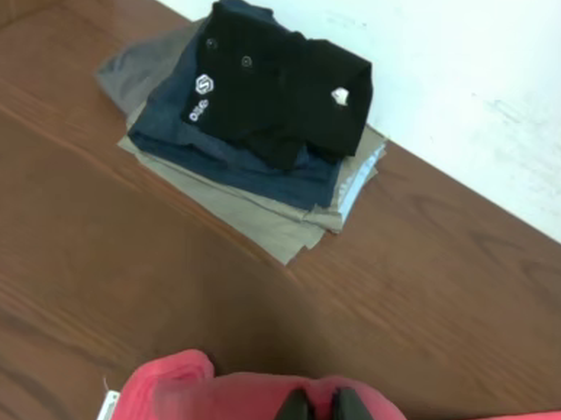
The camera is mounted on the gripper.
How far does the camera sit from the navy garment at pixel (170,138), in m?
0.546

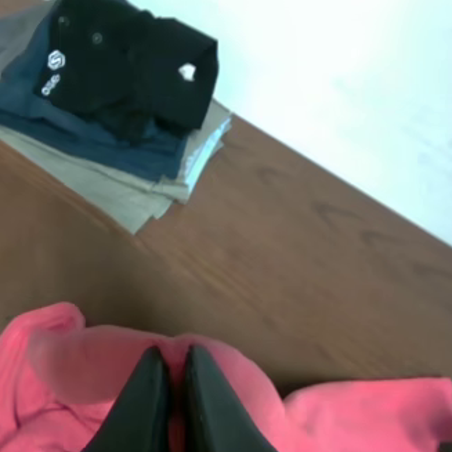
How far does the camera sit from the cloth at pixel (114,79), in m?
0.565

